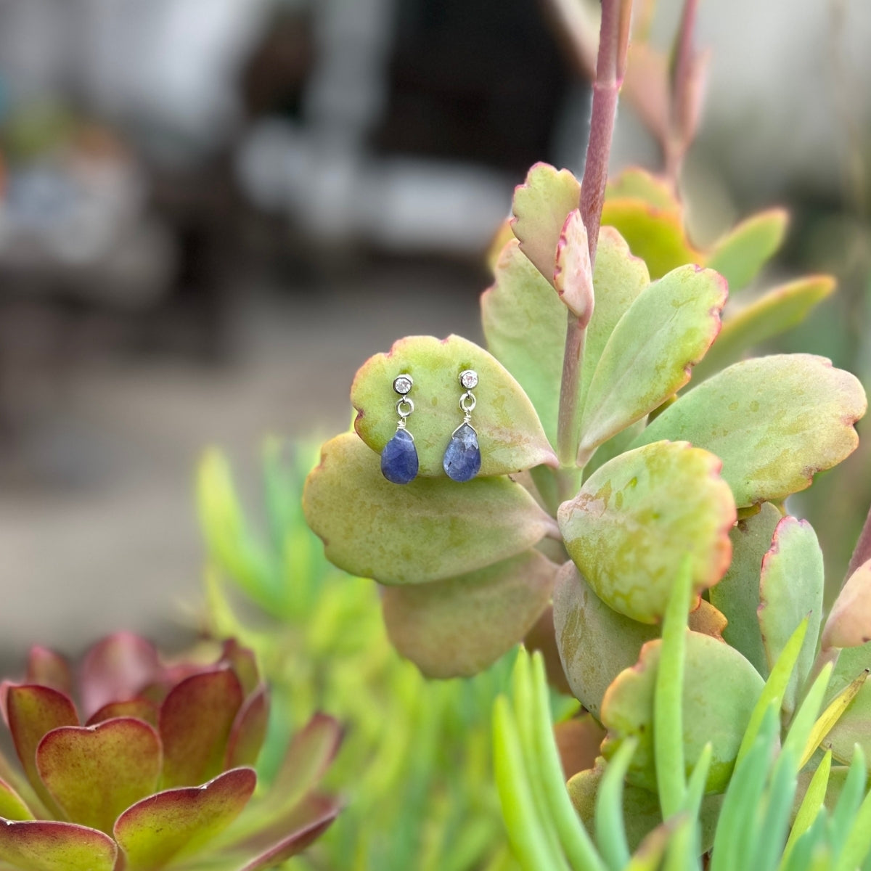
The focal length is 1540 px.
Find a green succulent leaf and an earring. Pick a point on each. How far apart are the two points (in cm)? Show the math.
Green succulent leaf: at (414, 518), depth ~ 31.8 cm
Earring: at (464, 436), depth ~ 29.8 cm
Difference across the image ~ 2.0 cm
Depth difference = 31.8 - 29.8 = 2.0 cm
Straight-line distance = sqrt(difference across the image**2 + depth difference**2) = sqrt(2.0**2 + 2.0**2) = 2.8 cm
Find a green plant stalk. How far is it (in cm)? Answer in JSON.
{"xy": [671, 700], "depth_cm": 26.8}
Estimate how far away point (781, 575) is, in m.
0.288
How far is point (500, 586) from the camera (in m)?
0.332
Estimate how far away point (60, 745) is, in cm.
31.1
